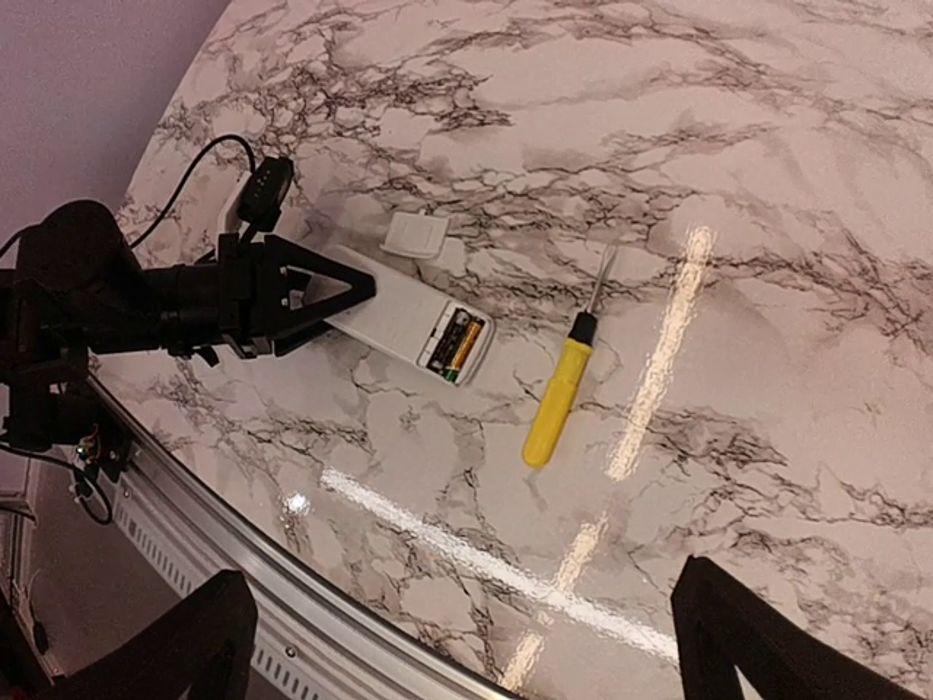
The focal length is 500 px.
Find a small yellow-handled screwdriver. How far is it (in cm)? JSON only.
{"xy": [556, 407], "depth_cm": 29.8}
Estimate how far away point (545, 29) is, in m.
0.367
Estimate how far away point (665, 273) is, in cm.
30.1
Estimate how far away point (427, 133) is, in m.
0.392
